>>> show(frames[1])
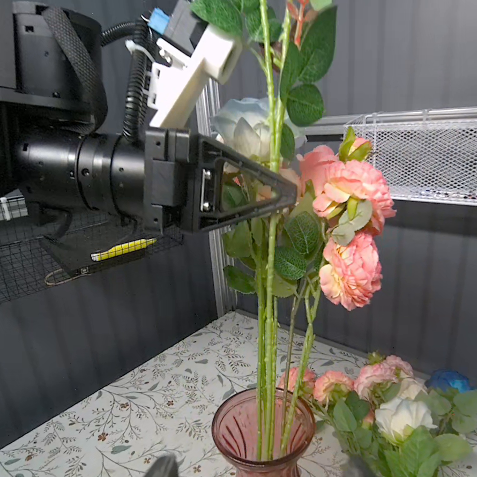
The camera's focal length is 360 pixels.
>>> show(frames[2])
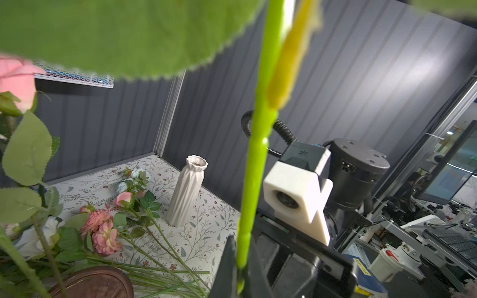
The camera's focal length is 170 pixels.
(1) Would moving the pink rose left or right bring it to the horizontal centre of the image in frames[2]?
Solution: right
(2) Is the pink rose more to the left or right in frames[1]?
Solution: right
